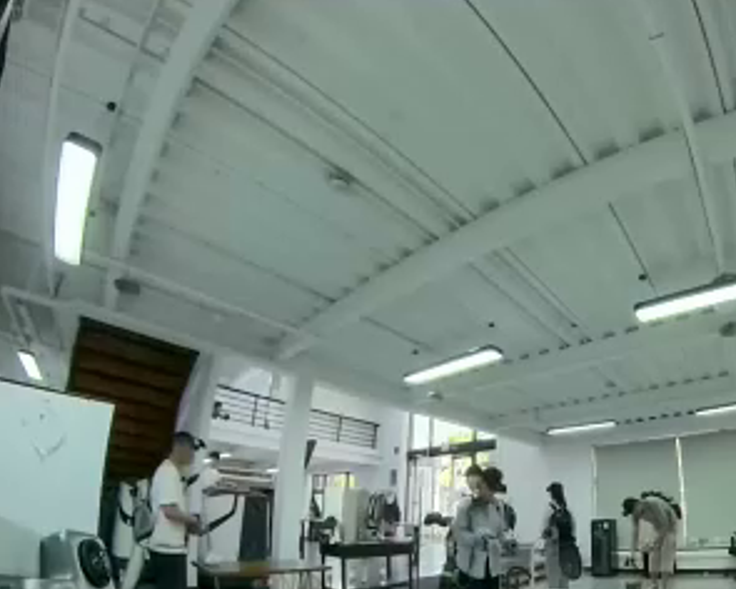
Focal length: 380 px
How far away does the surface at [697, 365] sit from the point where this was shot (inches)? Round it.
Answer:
Around 127 in.
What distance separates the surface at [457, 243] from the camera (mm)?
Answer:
The surface at [457, 243] sits about 2422 mm away.
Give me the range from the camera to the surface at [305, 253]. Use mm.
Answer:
That's 2962 mm.
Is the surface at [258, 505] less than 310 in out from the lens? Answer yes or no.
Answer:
Yes.
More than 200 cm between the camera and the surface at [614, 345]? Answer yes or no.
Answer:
Yes.
